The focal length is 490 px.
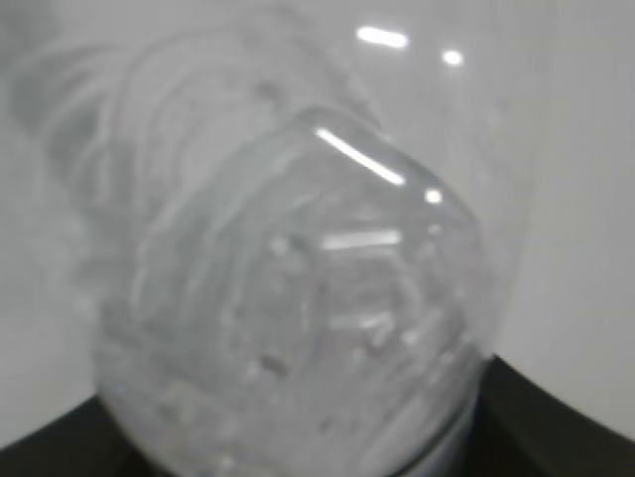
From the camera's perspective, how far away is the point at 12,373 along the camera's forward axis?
8.37 inches

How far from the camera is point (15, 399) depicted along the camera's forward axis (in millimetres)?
209

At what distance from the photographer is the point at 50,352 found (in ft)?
0.74
